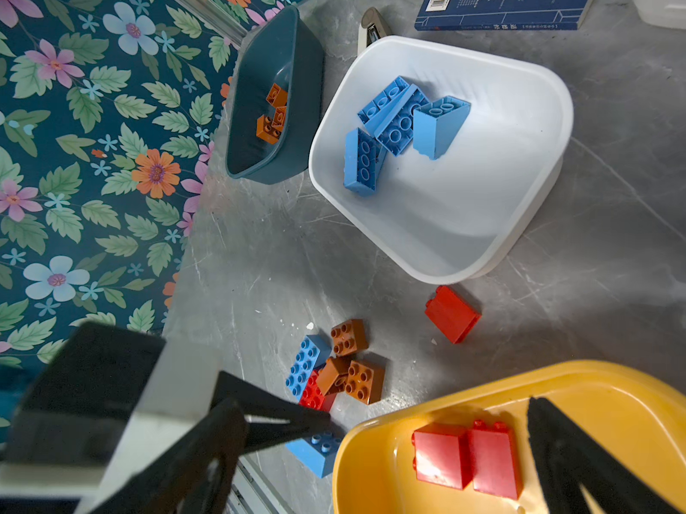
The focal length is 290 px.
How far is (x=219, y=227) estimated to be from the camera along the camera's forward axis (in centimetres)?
63.3

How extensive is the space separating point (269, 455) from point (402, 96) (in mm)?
446

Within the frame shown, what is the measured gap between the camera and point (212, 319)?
58.0 centimetres

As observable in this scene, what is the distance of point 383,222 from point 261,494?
14.29 inches

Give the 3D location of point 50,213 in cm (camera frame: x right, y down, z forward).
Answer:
(-56.7, -8.2, 65.6)

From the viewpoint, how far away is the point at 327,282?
378 millimetres

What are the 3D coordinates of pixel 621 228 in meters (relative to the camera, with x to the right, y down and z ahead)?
(0.197, -0.019, 0.177)

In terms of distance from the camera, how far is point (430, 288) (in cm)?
27.5

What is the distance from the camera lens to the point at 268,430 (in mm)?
191

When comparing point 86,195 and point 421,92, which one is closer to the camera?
point 421,92

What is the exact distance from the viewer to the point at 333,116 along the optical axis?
0.330 metres

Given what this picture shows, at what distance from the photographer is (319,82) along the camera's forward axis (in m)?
0.445

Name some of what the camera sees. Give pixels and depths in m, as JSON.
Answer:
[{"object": "tub", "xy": [381, 454], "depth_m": 0.261}]

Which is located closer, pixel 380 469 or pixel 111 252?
pixel 380 469

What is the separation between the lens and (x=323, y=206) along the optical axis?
1.342 feet

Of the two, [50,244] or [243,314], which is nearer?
[243,314]

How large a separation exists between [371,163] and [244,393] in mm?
248

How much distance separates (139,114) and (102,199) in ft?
0.637
